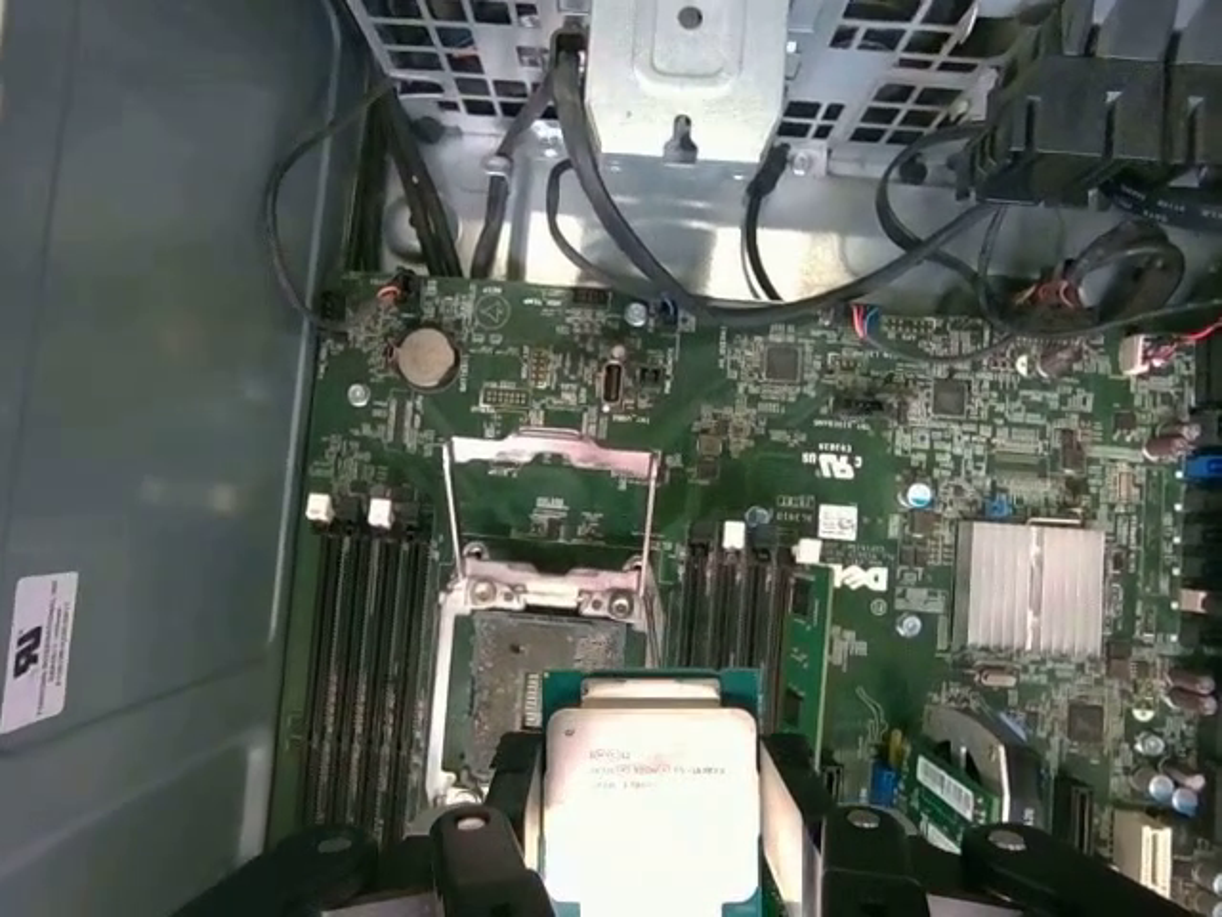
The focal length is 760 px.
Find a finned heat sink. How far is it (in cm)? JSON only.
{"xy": [1033, 587], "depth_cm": 24.5}
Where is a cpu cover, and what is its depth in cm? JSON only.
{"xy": [547, 501], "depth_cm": 26.1}
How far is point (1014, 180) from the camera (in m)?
0.205
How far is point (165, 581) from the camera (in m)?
0.192
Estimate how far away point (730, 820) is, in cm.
15.3
